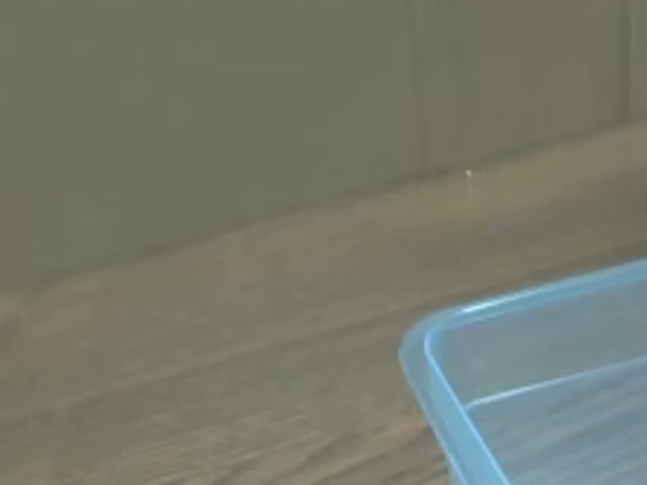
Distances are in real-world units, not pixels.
Quick check: how far is pixel (174,56) from pixel (391,414)?
10.8 inches
distance from camera to pixel (391,414)?
16.1 inches
Report the depth value at pixel (348,451).
15.4 inches
Compute the norm of the vector from pixel (119,336) to pixel (417,368).
10.9 inches
Is pixel (362,405) nearer the camera than pixel (417,368) is?
No
What is the distance between the camera and pixel (174,56)?
22.5 inches
